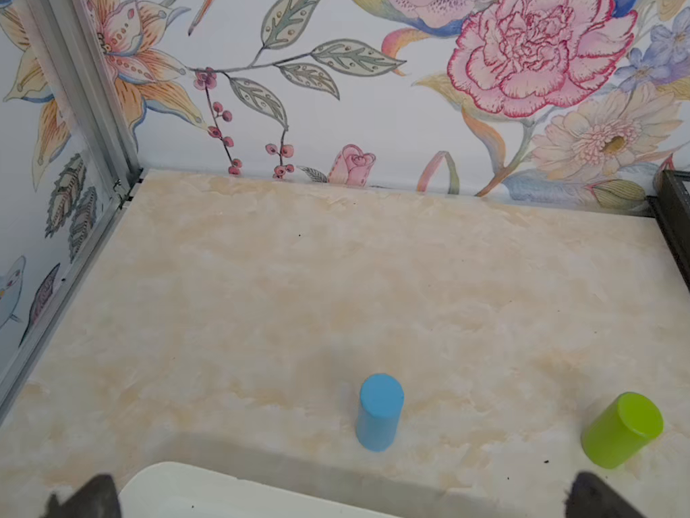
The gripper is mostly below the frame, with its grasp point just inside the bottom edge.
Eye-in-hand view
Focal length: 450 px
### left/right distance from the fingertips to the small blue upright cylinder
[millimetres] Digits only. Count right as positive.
23

